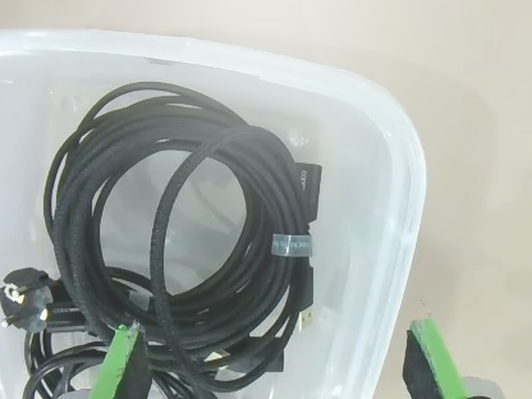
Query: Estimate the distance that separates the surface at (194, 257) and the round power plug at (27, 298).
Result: Best guess: 10 cm.
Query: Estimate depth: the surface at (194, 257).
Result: Estimated at 28 cm.
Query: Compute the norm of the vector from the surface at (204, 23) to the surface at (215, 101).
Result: 5 cm
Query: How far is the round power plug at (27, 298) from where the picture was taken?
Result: Estimated at 23 cm.
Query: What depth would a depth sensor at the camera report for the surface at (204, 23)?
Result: Looks like 25 cm.
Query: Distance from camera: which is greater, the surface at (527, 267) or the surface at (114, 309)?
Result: The surface at (527, 267) lies farther out.
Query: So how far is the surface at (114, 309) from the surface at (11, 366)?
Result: Around 11 cm, point to point.
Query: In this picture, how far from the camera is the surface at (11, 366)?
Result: The surface at (11, 366) sits about 26 cm away.
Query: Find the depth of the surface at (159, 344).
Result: I'd estimate 23 cm.
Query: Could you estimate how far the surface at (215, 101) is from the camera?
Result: It's about 23 cm away.
